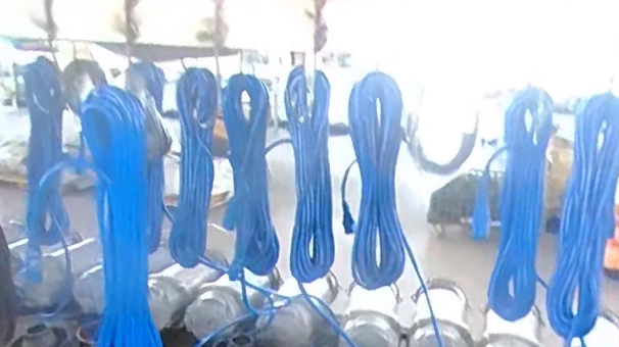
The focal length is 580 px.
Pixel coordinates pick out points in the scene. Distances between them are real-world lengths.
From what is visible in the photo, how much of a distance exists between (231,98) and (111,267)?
354mm

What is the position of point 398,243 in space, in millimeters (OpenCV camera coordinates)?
(146, 115, 942)

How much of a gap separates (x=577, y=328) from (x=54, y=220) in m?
0.87

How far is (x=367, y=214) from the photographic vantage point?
0.94 m

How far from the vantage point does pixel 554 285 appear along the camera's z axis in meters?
0.83

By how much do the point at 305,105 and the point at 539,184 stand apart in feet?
1.23

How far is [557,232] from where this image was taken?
838 millimetres

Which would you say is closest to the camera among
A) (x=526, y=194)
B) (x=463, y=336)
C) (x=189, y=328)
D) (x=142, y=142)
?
(x=142, y=142)

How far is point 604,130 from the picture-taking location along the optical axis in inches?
30.97

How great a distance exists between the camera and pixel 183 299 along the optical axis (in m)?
1.22

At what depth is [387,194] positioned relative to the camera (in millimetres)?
917

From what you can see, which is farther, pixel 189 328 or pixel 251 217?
pixel 189 328

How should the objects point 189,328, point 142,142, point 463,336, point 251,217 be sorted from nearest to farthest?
1. point 142,142
2. point 251,217
3. point 463,336
4. point 189,328

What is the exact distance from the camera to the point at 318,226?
0.97 metres

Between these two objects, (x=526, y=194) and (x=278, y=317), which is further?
(x=278, y=317)

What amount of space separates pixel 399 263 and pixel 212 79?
0.43 m

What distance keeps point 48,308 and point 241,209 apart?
1.984 ft

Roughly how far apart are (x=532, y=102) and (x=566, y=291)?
0.28 meters

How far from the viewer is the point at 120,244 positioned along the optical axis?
2.245 ft

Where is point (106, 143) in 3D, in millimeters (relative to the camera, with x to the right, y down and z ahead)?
(-251, -37, 712)

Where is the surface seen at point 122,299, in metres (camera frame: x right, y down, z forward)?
(-0.233, 0.157, 0.717)

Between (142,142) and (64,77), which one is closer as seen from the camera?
(142,142)

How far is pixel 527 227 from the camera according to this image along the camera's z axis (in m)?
0.86
